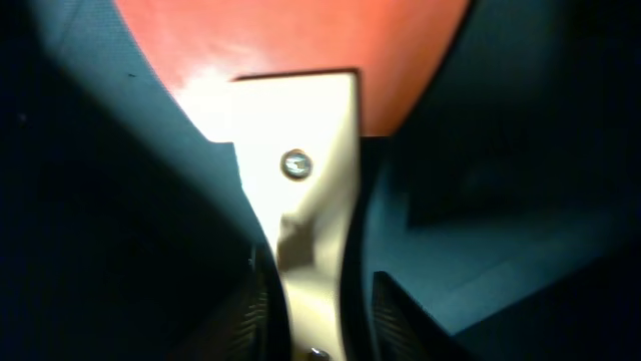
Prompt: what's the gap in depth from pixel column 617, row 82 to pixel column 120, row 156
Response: 3 cm

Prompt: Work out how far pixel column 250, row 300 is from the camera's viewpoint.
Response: 8 cm

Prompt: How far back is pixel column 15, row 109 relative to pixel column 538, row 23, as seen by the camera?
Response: 3 cm

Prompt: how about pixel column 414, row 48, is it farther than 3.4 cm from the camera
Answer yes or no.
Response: yes

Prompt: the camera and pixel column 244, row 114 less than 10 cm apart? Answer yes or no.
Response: yes

